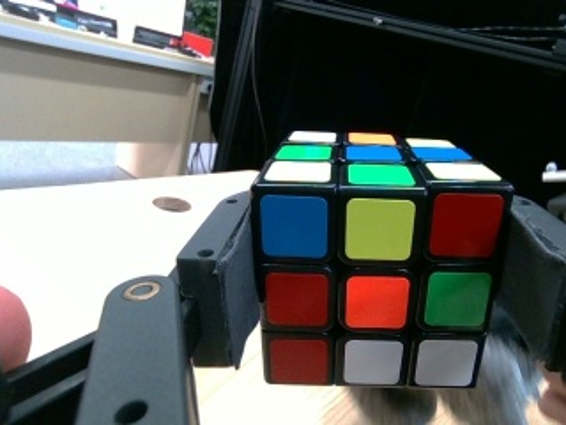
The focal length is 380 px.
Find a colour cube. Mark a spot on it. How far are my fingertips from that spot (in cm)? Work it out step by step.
Where the fingertips would meet: pixel (368, 234), depth ≈ 11.2 cm
Colour cube: pixel (379, 208), depth ≈ 9.0 cm
Forward = object depth - fingertip depth = 9.0 - 11.2 = -2.2 cm
Right of the fingertips ≈ 0.0 cm
Down from the fingertips ≈ -0.7 cm
Distance = sqrt(forward^2 + right^2 + down^2) = sqrt((-2.2)^2 + 0.0^2 + (-0.7)^2) = 2.3 cm
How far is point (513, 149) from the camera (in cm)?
119.1
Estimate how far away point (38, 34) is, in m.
1.26
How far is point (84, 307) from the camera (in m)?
0.29
